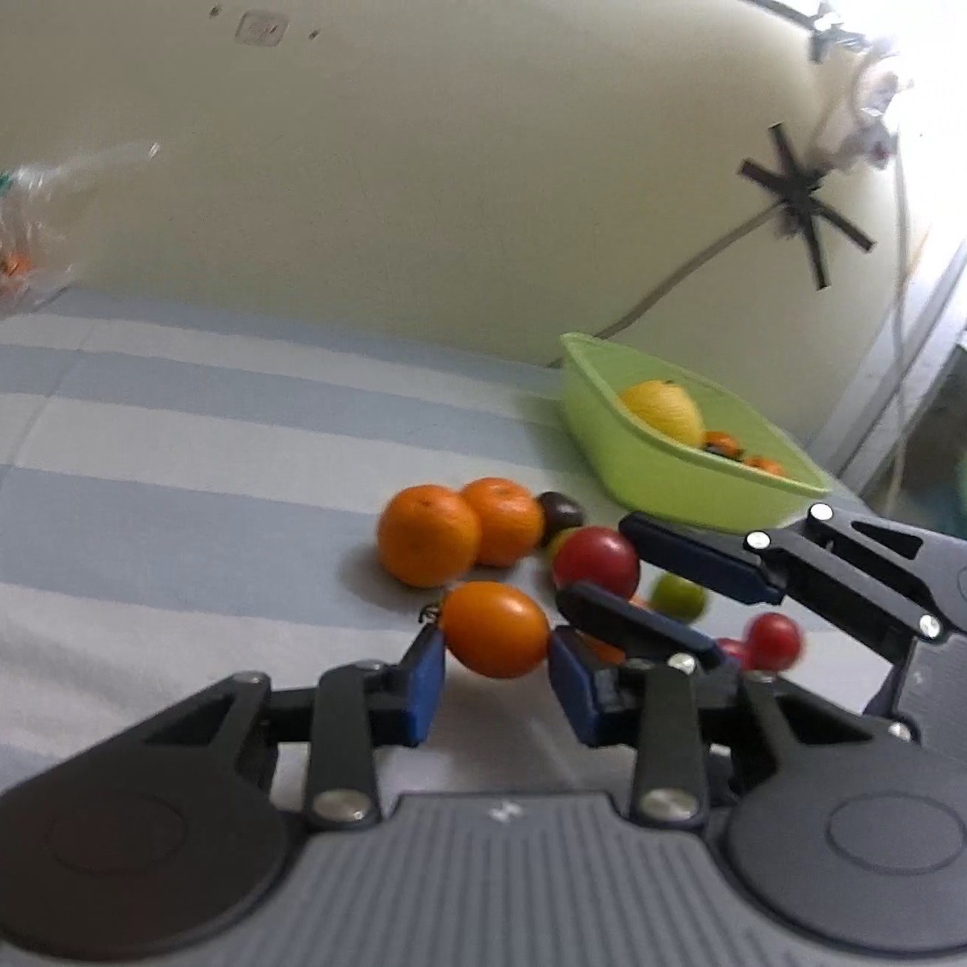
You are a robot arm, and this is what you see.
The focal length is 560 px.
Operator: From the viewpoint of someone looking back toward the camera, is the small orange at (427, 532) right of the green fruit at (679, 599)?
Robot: yes
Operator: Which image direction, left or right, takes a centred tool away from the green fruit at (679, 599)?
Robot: left
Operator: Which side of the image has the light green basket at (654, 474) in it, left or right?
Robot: right
